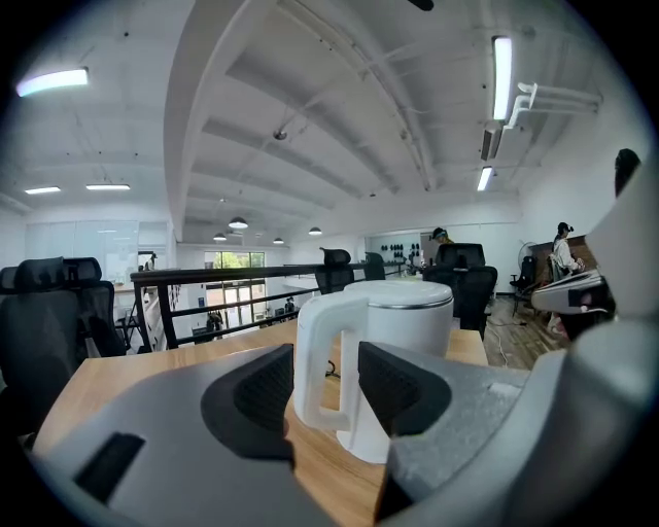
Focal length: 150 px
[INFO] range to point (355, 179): 460.2 centimeters
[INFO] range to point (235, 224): 376.9 centimeters
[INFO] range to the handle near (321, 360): 12.0 centimeters
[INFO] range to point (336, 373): 38.8 centimeters
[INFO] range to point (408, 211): 486.4 centimeters
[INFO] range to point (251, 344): 52.4 centimeters
